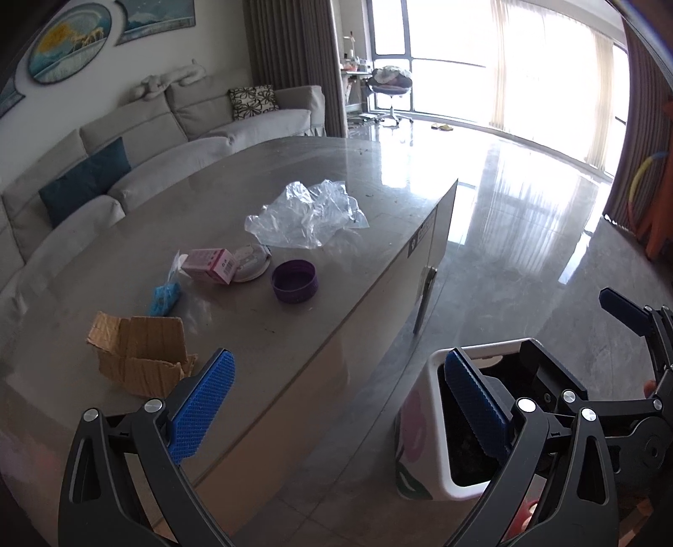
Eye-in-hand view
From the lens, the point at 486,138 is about 2.36 m away.
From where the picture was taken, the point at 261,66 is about 1.80 m away.
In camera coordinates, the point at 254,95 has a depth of 1.64 m.
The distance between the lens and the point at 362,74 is 2.51 m.
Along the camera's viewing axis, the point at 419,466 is 0.28 m out.
